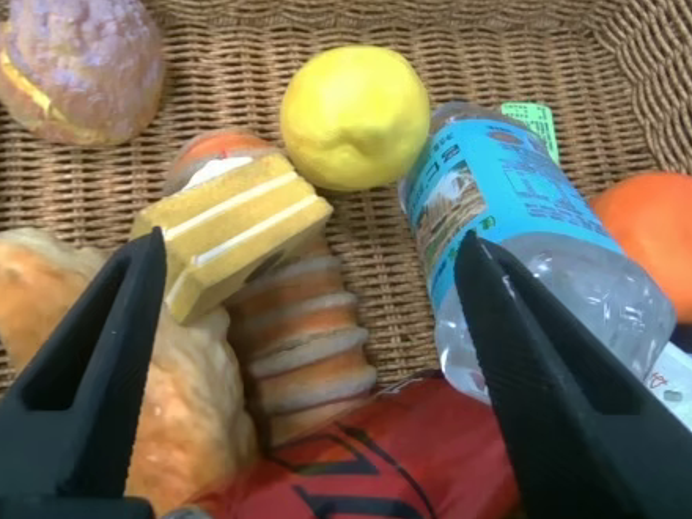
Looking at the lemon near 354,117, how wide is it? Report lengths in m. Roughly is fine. 0.06 metres.
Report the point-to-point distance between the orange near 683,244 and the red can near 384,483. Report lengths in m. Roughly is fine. 0.18 metres.
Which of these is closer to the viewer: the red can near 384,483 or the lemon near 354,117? The red can.
